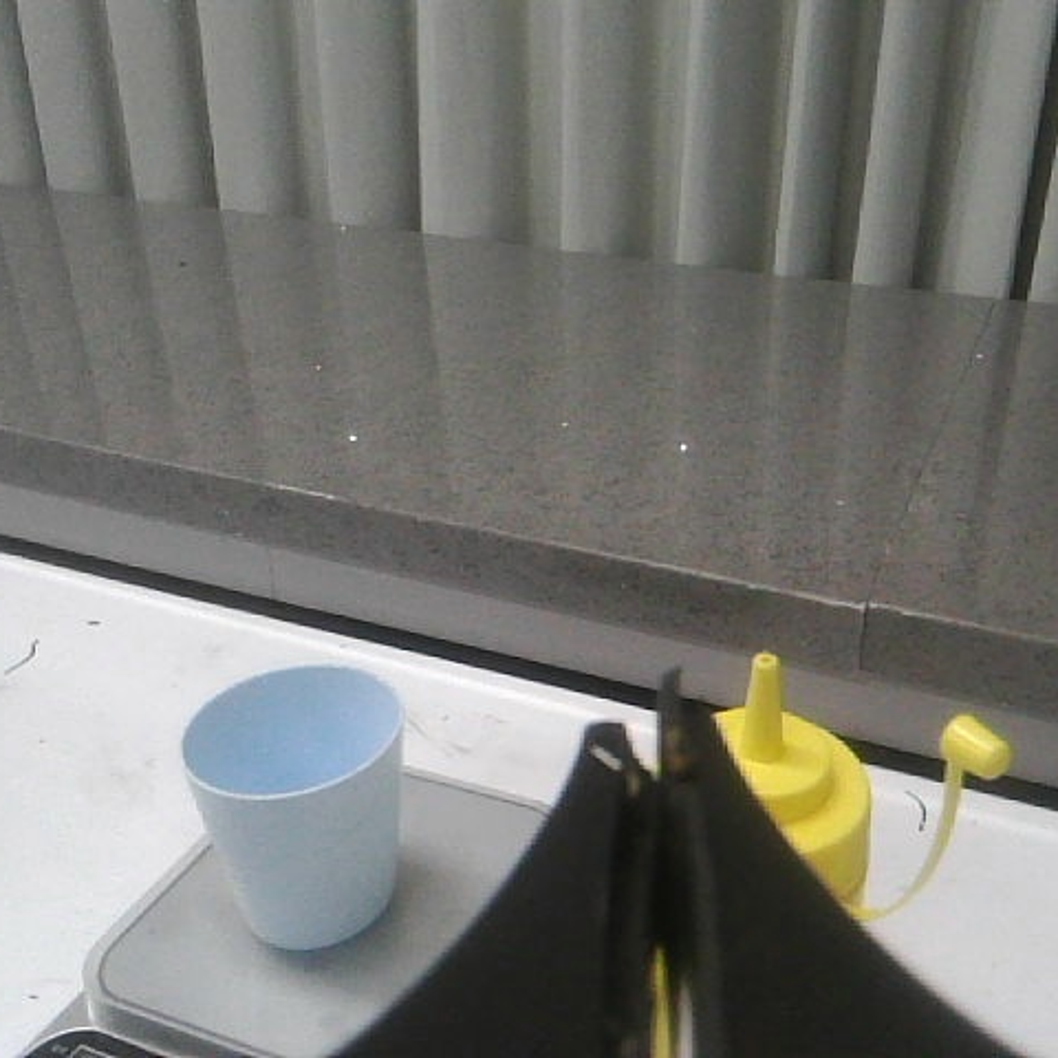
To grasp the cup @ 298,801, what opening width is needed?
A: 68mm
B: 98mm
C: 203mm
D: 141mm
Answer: A: 68mm
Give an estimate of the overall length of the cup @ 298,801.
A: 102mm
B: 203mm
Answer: A: 102mm
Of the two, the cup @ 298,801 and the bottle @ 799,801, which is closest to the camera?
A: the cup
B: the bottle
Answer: B: the bottle
